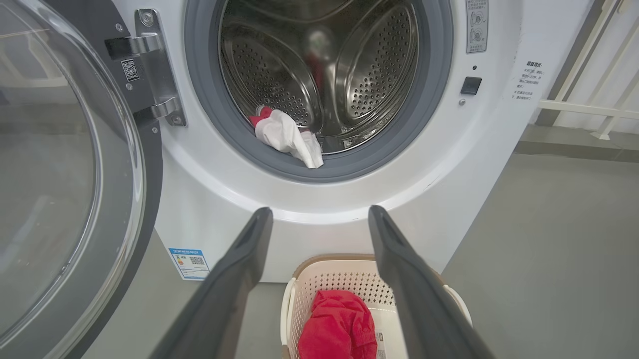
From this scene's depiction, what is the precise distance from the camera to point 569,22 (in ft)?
0.849

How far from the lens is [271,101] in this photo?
435 mm

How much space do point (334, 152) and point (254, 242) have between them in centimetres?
36.5

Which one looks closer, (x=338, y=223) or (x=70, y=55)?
(x=70, y=55)

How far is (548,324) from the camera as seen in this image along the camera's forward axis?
1.759 ft

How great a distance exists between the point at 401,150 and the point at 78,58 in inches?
14.89

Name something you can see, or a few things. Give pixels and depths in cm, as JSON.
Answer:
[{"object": "washing machine", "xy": [450, 164], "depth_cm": 37.9}]

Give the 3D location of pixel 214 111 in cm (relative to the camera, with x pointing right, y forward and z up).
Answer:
(-14.9, 34.3, 11.7)

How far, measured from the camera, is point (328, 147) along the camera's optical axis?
0.444m

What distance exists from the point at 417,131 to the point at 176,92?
34.5 cm

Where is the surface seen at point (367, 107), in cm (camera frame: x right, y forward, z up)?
(7.9, 40.1, 14.2)

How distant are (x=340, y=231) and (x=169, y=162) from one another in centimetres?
31.0

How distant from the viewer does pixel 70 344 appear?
170 millimetres

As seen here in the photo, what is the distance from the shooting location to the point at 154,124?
0.297m

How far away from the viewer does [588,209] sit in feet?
2.926

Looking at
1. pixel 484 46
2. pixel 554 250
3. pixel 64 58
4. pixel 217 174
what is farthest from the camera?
pixel 554 250

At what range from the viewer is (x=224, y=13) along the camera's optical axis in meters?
0.311

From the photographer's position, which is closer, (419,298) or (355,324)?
(419,298)
